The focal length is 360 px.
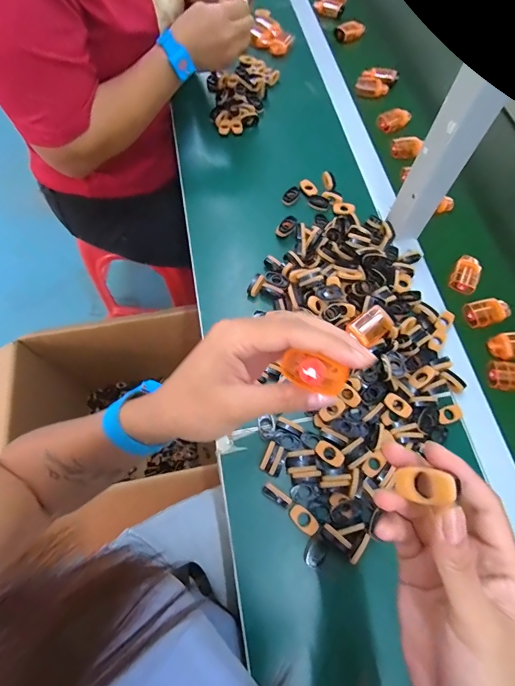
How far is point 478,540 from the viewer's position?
0.652ft

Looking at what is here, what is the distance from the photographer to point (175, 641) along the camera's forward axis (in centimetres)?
21.4

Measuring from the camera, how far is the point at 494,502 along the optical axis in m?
0.197

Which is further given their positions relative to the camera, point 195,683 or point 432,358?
point 432,358

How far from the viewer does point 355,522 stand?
38.3 cm

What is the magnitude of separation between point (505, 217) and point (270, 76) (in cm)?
56.9

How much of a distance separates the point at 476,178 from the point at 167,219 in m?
0.668

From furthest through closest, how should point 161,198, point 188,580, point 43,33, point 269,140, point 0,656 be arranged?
point 161,198 → point 269,140 → point 43,33 → point 188,580 → point 0,656

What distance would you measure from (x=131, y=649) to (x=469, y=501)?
0.198 meters

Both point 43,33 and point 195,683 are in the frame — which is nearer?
point 195,683

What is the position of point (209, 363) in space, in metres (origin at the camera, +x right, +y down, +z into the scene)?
(-0.028, 0.012, 0.208)

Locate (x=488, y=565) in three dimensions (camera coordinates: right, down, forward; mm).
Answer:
(123, 119, 194)

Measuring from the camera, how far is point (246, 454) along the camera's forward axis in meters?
0.430

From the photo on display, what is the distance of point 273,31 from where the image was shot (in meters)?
0.748

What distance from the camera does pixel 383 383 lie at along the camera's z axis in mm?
440

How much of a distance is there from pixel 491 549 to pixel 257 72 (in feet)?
2.654

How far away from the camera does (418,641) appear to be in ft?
0.678

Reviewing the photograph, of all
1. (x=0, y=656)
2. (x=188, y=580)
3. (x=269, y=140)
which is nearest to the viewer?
(x=0, y=656)

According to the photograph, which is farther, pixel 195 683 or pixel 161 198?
pixel 161 198

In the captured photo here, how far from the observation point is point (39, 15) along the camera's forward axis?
44.5cm

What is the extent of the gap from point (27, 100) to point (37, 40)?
0.071 m

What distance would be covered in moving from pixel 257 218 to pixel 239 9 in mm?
302

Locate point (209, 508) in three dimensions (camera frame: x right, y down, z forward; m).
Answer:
(-0.066, 0.231, 0.507)
